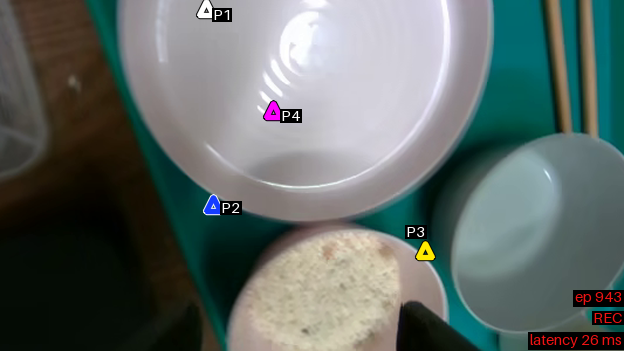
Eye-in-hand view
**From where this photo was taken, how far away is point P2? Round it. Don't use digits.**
twenty-two centimetres

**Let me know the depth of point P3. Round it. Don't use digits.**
twenty-five centimetres

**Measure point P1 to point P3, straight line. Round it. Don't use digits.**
twenty centimetres

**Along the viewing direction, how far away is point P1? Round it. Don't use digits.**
nineteen centimetres

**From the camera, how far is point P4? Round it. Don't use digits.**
twenty-one centimetres

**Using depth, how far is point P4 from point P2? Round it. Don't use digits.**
six centimetres

